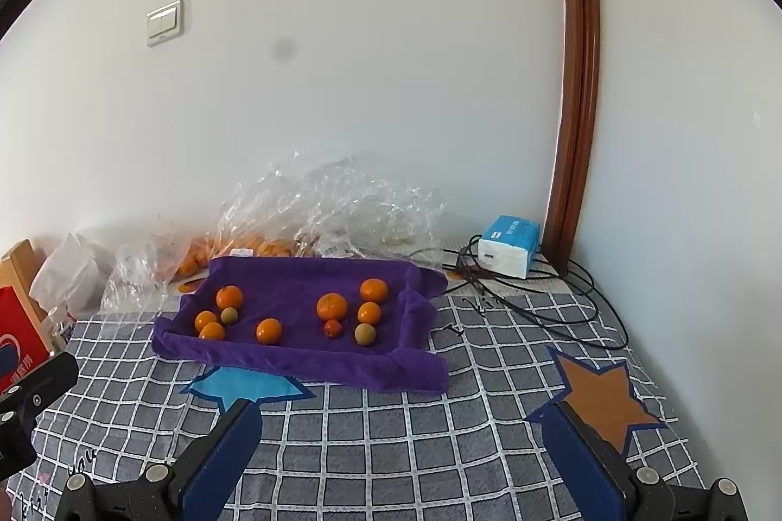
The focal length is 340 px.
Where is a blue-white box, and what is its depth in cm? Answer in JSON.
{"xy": [508, 245], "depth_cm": 52.7}
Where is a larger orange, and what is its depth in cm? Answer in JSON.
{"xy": [330, 306], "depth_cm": 43.3}
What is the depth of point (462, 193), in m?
0.636
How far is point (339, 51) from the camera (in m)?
0.453
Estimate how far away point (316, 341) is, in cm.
41.5
